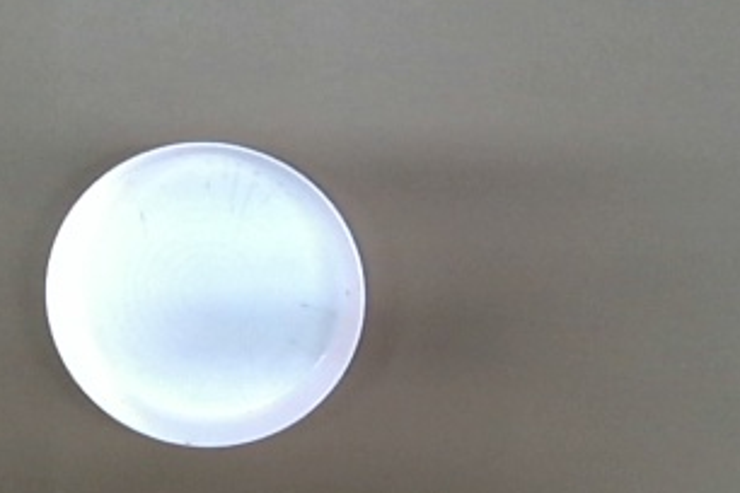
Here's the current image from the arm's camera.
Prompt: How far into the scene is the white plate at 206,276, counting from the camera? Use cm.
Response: 55.8 centimetres.

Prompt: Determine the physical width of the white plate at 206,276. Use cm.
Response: 18.5 centimetres

